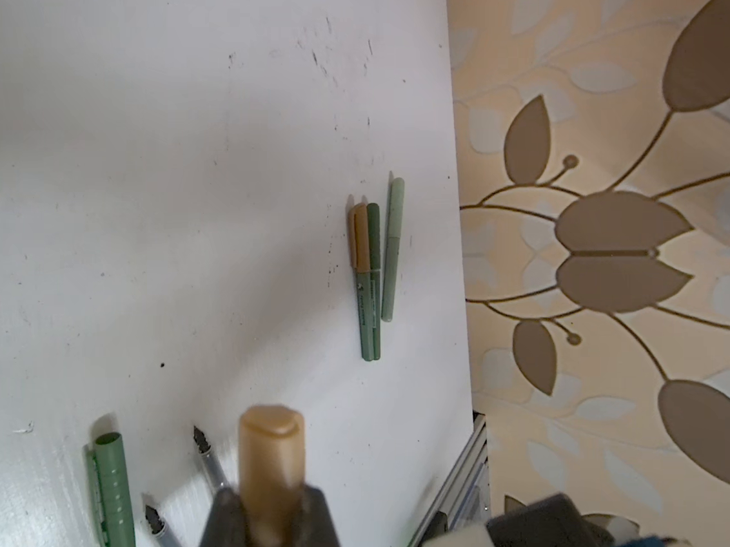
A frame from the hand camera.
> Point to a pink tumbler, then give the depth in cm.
No pink tumbler in view, so I can't say.
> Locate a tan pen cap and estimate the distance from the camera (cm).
(272,459), 8 centimetres
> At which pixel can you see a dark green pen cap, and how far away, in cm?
(115,502), 19 centimetres
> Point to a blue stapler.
This image doesn't seem to have a blue stapler in it.
